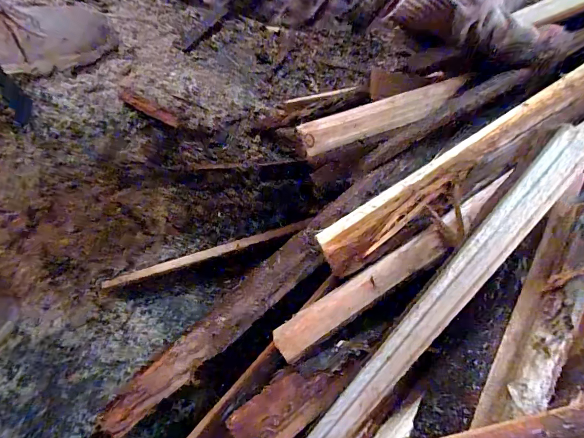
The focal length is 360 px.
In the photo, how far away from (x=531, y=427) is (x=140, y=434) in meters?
0.282

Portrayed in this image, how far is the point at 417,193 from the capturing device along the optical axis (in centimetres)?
22.2

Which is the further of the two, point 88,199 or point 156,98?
point 156,98

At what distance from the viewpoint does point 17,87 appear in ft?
1.311

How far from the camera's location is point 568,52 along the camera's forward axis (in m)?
0.248

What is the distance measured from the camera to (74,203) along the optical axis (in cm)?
37.1

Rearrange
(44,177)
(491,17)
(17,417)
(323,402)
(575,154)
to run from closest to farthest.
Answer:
(575,154) → (323,402) → (491,17) → (17,417) → (44,177)

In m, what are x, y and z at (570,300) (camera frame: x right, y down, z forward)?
(0.136, 0.040, 0.178)

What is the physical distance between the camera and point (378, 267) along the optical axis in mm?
223

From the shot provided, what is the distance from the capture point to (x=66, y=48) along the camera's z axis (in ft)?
1.357

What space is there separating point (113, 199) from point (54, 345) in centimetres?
14.7

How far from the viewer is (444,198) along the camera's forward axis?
0.733 feet

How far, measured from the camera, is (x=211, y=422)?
0.758 feet

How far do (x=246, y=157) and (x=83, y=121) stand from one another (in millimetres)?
182

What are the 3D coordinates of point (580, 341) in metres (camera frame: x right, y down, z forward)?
(0.139, 0.059, 0.175)

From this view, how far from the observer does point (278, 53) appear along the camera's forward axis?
0.469 metres

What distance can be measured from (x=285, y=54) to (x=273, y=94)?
0.219ft

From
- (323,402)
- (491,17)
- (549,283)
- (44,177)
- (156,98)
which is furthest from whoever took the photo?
(156,98)

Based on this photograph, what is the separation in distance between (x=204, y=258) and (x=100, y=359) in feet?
0.413

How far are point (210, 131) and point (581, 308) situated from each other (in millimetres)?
364

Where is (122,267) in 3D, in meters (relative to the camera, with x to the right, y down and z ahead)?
(-0.160, 0.045, 0.344)

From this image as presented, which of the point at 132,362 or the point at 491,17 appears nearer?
the point at 491,17
